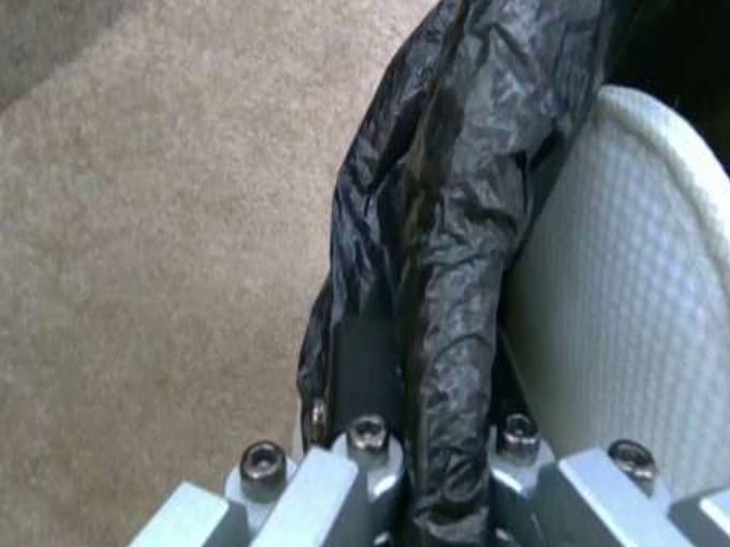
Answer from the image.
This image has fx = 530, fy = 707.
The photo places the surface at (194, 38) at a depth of 534 mm.
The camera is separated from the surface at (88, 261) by 412 mm.
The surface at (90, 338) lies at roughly 389 mm from the camera.
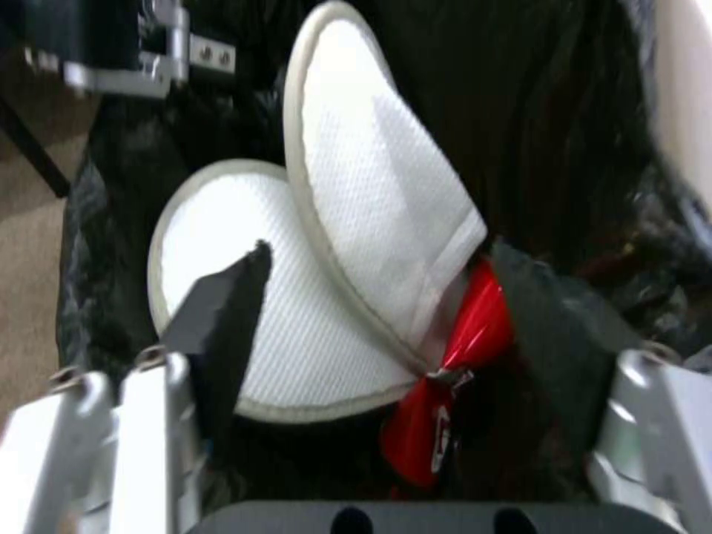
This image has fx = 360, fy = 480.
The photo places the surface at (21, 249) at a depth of 548 mm.
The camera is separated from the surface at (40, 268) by 530 mm.
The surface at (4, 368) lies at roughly 473 mm from the camera.
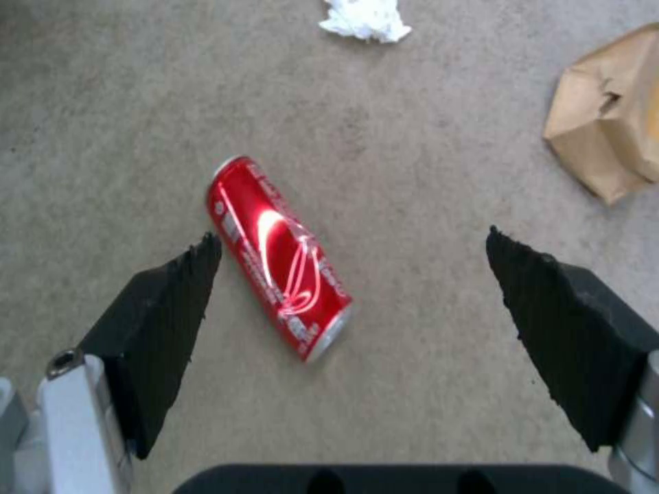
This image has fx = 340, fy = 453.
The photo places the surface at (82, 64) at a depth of 357 mm.
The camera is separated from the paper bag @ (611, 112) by 358 mm.
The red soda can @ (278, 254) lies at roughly 275 mm from the camera.
